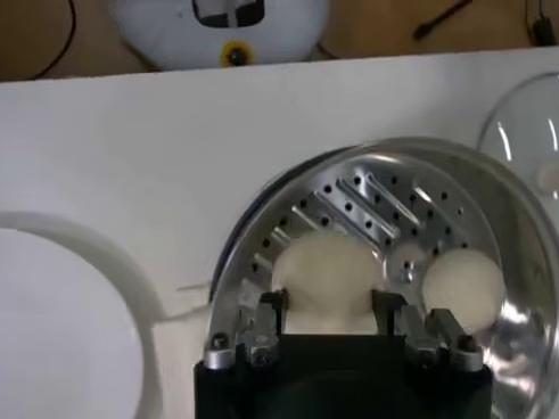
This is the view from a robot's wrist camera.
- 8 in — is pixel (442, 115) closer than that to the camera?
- no
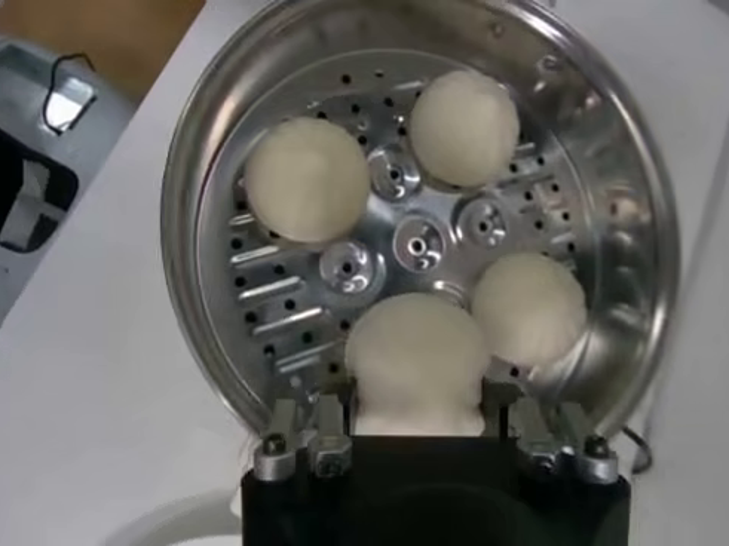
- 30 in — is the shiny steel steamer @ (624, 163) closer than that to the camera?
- yes
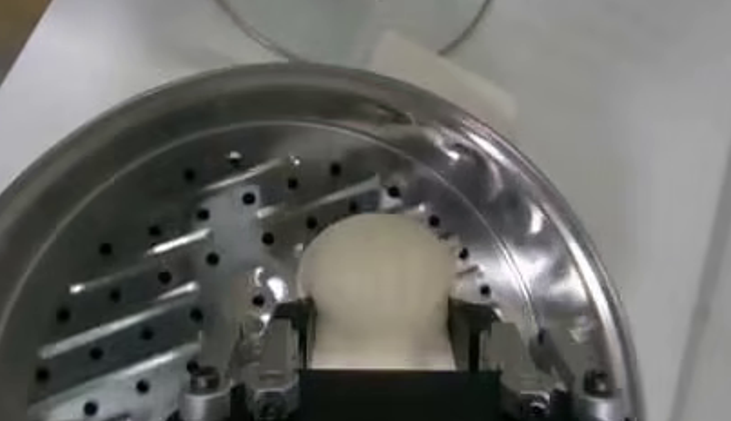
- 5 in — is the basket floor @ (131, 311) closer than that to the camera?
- no
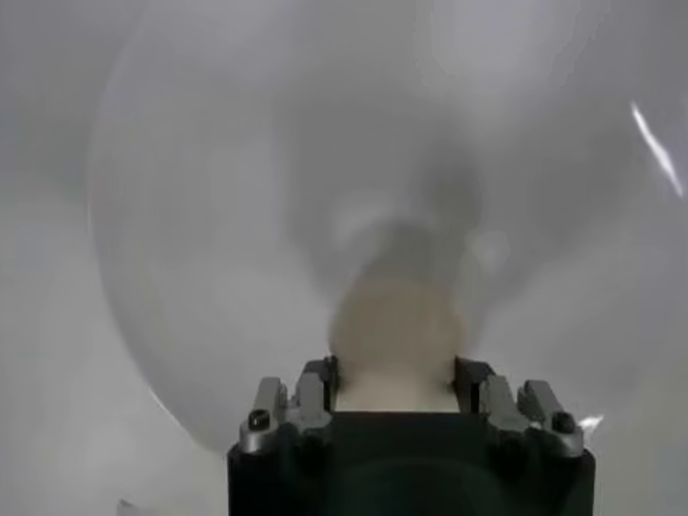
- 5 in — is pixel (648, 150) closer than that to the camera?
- no
